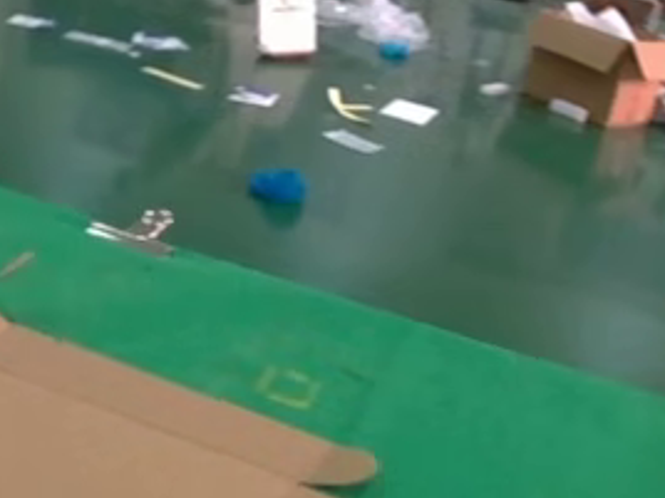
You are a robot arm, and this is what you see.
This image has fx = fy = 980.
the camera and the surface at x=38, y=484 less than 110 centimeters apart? yes
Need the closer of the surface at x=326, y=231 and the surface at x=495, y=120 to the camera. surface at x=326, y=231
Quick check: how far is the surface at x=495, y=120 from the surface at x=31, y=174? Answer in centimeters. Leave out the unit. 216
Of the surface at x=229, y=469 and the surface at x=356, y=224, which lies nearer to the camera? surface at x=229, y=469
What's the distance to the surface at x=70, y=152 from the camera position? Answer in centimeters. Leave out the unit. 295
